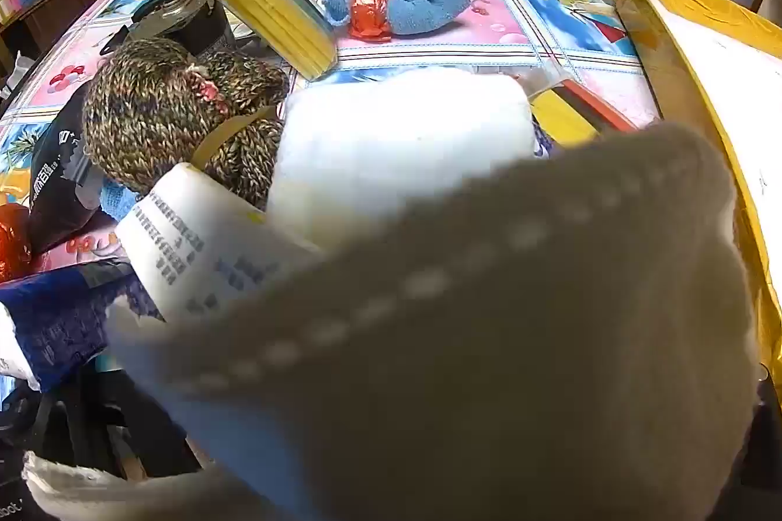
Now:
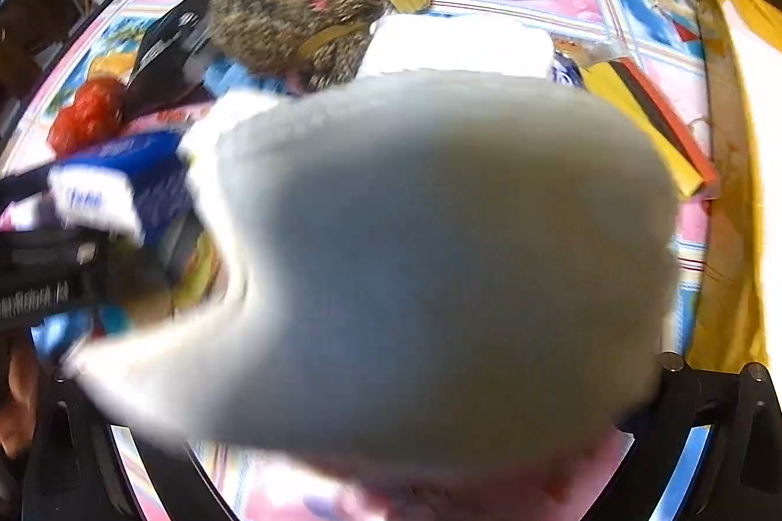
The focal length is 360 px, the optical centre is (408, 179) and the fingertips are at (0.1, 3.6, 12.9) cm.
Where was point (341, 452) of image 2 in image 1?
out of view
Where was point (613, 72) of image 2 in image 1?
[560, 99]
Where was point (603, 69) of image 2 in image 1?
[549, 99]
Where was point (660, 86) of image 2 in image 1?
[606, 99]
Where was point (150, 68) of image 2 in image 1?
[42, 196]
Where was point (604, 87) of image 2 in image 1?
[558, 121]
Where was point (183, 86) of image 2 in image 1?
[83, 211]
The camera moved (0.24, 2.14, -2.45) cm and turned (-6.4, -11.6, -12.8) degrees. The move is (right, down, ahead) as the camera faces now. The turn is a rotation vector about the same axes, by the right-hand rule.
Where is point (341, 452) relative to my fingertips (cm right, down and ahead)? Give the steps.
In image 1: out of view, so can't triangulate
Depth by eye: about 5.5 cm
Right of the camera: about -1.3 cm
Down from the camera: about 5.4 cm
From the fingertips = (right, down, depth) - fingertips = (-1.3, 5.4, 5.5) - (0.1, 3.6, 12.9) = (-1.4, 1.8, -7.4) cm
Between the fingers? no
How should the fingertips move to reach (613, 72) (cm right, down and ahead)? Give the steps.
In image 1: (560, 99)
Lens distortion: too large to triangulate
Depth by eye: about 15.0 cm
Right of the camera: about 10.0 cm
Down from the camera: about -5.3 cm
From the fingertips = (right, down, depth) - fingertips = (10.0, -5.3, 15.0) - (0.1, 3.6, 12.9) = (9.9, -8.9, 2.1) cm
Between the fingers? no
